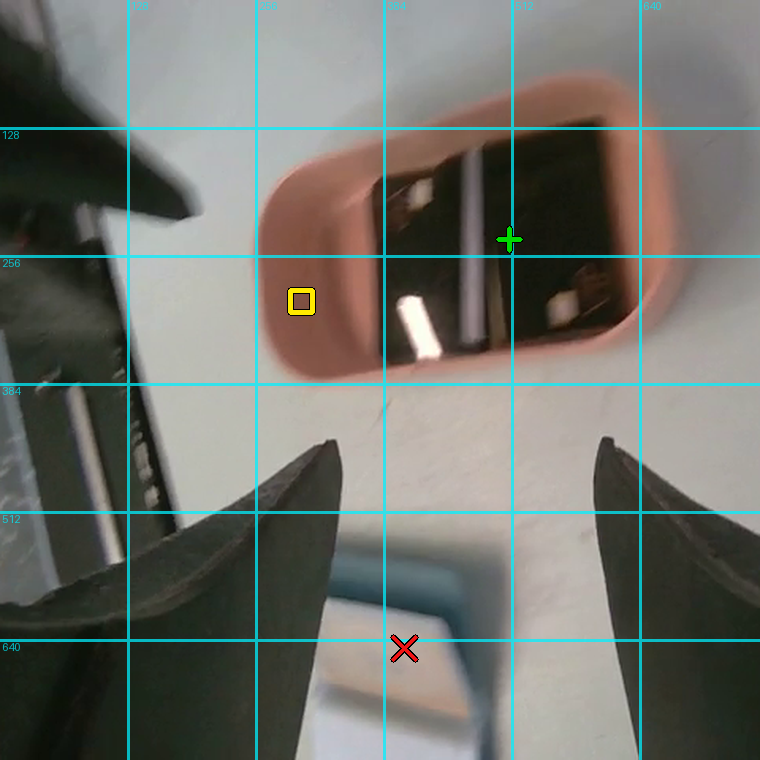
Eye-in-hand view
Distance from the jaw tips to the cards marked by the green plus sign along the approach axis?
0.149 metres
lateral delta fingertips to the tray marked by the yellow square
0.082 metres left
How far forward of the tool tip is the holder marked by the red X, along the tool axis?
0.018 metres
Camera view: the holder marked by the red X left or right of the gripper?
left
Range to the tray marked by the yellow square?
0.334 metres
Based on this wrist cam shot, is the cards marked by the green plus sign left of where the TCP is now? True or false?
false
